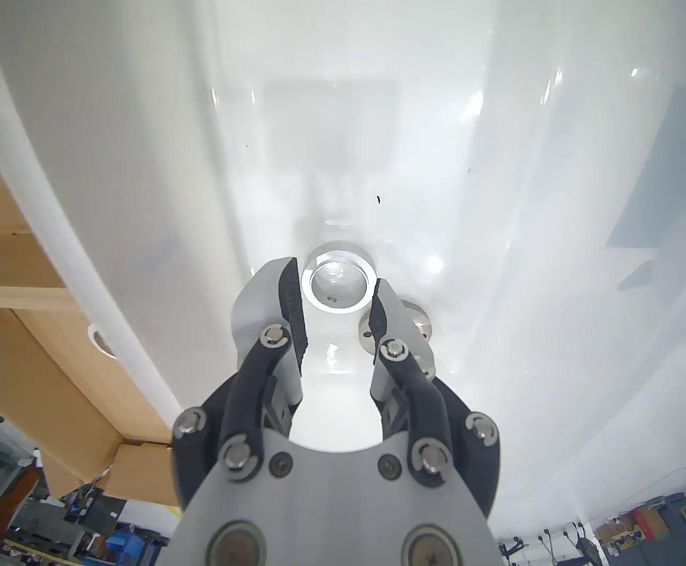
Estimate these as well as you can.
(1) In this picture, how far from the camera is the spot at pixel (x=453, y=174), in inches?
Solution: 5.5 inches
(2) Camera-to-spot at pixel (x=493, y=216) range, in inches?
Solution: 6.0 inches
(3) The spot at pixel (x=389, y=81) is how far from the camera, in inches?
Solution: 4.7 inches
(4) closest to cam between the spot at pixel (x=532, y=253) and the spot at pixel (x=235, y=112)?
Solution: the spot at pixel (x=235, y=112)
